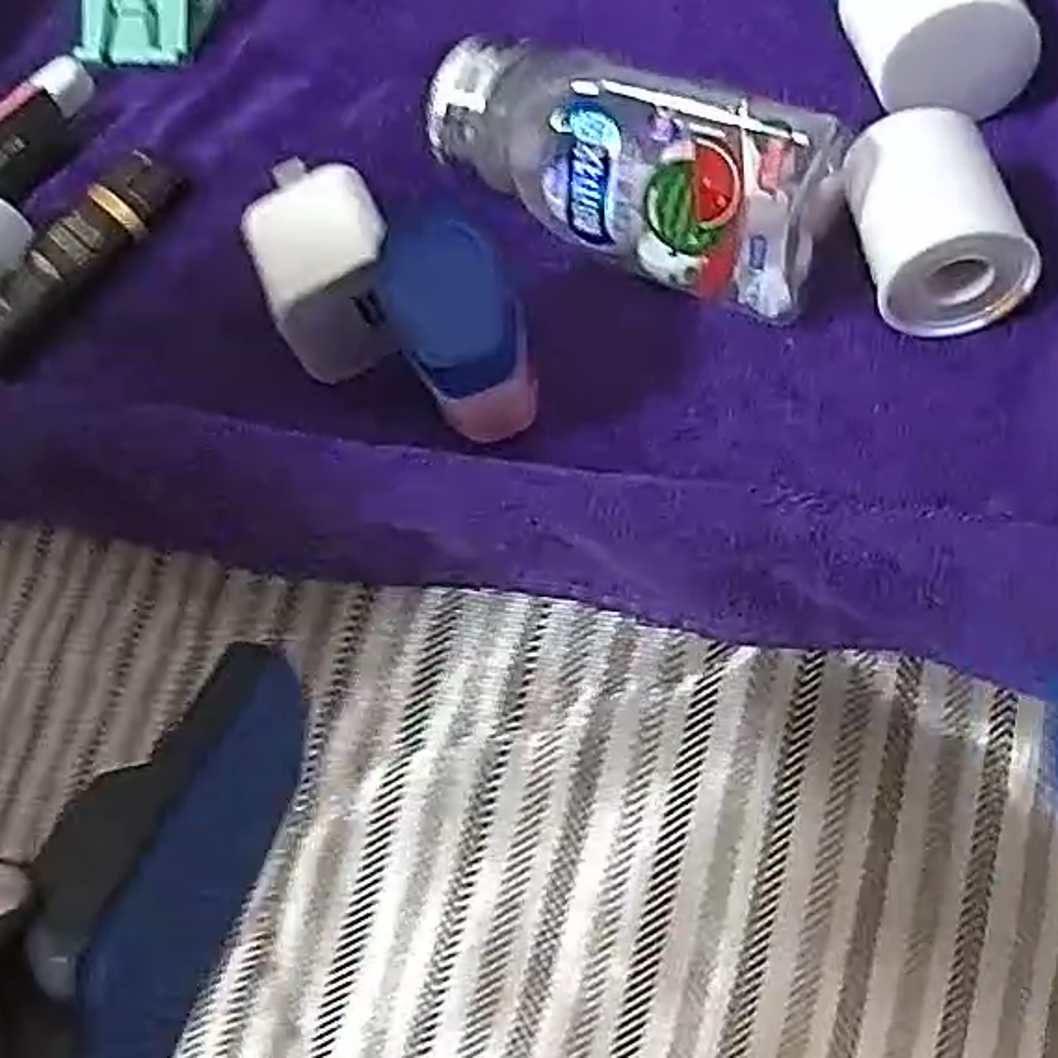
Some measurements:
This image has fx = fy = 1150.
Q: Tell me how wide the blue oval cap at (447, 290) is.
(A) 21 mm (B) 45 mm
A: A
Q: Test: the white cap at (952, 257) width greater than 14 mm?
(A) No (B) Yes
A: B
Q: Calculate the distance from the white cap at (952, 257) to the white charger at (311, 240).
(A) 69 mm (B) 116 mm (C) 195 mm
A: B
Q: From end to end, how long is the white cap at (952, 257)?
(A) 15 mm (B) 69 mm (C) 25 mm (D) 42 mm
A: D
